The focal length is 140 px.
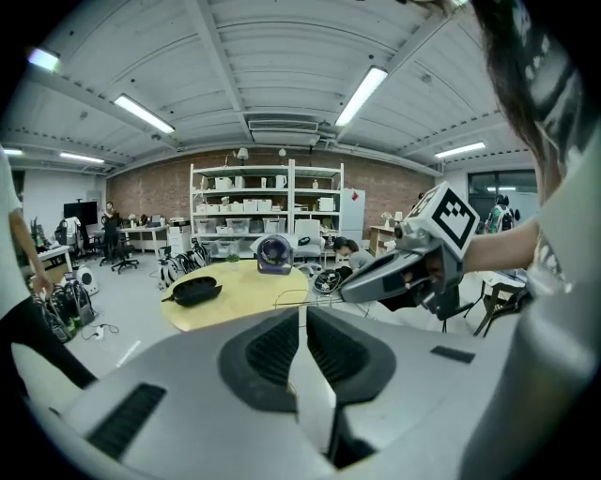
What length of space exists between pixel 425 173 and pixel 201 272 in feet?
18.59

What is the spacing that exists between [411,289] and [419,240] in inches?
2.37

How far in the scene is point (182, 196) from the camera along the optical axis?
109.47 inches

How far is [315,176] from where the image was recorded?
9.918ft

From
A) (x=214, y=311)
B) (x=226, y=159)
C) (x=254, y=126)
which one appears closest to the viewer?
(x=214, y=311)

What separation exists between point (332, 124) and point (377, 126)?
92.0 cm

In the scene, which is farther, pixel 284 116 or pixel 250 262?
pixel 284 116

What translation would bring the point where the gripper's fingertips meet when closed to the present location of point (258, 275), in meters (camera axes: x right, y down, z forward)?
(-0.207, 0.118, 0.516)

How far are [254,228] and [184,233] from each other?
5.324ft

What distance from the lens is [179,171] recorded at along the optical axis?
2653 mm

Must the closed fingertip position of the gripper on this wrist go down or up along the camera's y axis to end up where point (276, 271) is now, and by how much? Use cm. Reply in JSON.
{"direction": "down", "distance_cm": 10.1}

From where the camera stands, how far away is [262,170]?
2.44m

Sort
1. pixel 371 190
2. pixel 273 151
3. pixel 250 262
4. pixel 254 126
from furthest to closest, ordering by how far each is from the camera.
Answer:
pixel 371 190, pixel 273 151, pixel 254 126, pixel 250 262

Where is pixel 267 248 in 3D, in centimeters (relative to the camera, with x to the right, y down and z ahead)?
(-15.6, 4.9, 62.3)

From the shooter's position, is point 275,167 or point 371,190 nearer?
point 275,167

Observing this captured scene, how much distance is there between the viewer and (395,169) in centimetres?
337.4

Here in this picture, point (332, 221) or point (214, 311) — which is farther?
point (332, 221)

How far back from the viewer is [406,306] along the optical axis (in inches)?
6.70

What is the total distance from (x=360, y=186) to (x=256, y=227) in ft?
8.76

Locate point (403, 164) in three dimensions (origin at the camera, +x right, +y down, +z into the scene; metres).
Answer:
(2.698, -1.968, 3.043)

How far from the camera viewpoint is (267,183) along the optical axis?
2.56 m

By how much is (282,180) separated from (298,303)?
8.243ft

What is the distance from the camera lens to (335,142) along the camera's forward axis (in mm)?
2669

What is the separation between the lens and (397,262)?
0.496ft

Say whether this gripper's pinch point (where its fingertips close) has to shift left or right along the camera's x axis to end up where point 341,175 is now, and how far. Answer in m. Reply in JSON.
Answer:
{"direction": "right", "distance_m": 0.747}

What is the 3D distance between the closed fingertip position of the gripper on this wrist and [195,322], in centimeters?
39.8

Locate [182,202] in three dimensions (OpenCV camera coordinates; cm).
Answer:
(-291.3, -86.3, 280.6)
